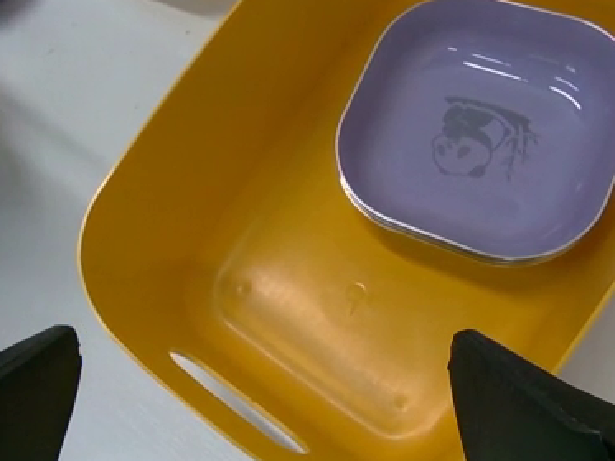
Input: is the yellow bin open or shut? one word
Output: Open
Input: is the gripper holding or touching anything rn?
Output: No, the gripper isn't holding anything.
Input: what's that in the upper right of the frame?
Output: purple square bowl
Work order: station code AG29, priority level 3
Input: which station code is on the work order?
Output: The station code is AG29.
Input: Tell me: the plastic bin at (289, 315) or the spot at (145, 204), which is nearer the camera?
Output: spot at (145, 204)
Input: the depth at the spot at (220, 180)? Report lengths in millimeters. Leave out the unit.
Output: 378
